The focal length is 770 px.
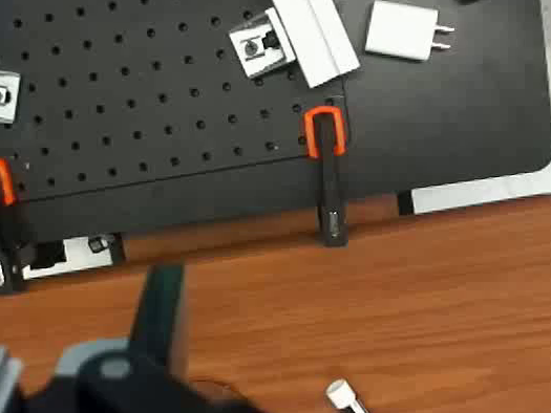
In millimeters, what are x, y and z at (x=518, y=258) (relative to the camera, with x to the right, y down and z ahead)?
(190, 41, 604)

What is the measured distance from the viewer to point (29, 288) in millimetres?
641

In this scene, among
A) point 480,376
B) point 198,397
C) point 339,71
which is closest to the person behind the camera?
point 198,397

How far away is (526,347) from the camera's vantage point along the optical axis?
0.617m

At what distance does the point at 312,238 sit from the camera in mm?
623

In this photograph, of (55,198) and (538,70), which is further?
(55,198)

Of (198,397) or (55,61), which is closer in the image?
(198,397)

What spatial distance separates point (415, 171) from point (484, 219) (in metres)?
0.065

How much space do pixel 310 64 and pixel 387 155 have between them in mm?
97

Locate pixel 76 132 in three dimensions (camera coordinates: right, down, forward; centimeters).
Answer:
(-16.1, -6.0, 62.0)

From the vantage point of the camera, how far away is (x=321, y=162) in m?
0.601

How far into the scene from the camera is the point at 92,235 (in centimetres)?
64.0

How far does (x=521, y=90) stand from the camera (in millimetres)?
596

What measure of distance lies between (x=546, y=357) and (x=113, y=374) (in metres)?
0.567

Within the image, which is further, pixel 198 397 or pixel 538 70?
pixel 538 70

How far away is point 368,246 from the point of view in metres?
0.610

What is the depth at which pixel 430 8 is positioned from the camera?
0.585m

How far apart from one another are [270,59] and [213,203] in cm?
12.6

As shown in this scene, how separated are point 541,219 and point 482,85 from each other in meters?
0.113

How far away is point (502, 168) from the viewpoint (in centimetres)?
60.9

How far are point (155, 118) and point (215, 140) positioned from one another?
51 millimetres

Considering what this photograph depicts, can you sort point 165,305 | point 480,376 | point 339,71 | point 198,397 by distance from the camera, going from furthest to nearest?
point 480,376
point 339,71
point 165,305
point 198,397

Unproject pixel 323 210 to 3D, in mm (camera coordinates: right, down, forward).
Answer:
(38, 3, 603)
